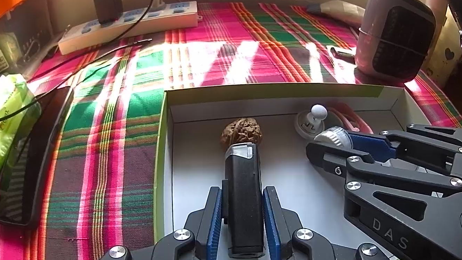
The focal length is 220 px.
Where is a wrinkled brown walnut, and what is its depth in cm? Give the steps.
Pixel: (242, 130)
Edges: (220, 136), (260, 128)
Size in the image = sqrt((260 - 220)^2 + (136 - 128)^2) = 41 px
Physical size ≈ 2.8 cm
Distance = focal length * physical size / size in the image = 220 * 2.8 / 41 = 15.0 cm
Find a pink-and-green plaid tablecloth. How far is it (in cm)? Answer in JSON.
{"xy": [109, 145], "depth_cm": 15.6}
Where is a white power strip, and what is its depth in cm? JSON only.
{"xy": [126, 25], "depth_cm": 26.7}
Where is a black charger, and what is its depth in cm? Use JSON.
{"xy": [107, 3], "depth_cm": 24.3}
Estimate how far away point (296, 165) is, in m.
0.158
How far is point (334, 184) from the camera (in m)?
0.149
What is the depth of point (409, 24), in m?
0.178
